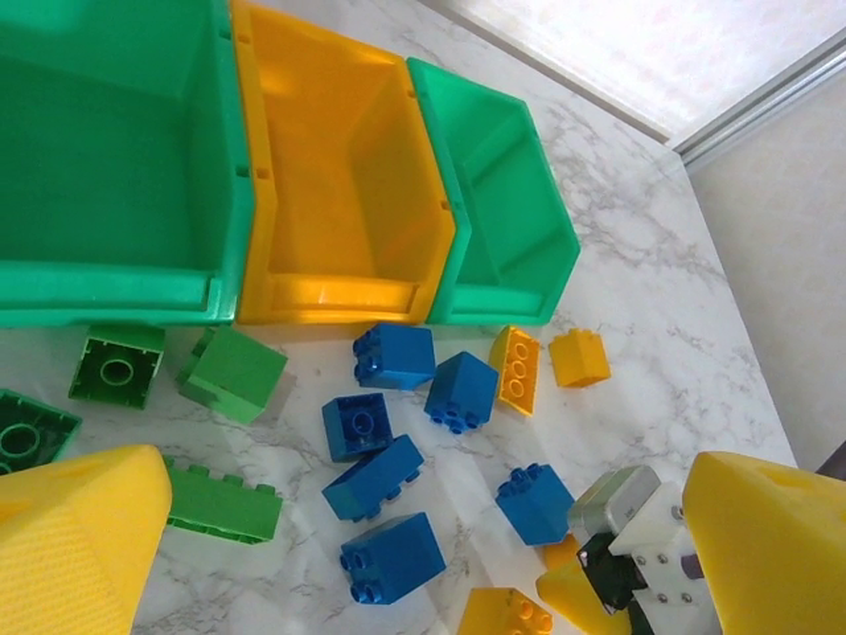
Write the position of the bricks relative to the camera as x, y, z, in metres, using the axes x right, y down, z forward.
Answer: -0.017, 0.024, 0.310
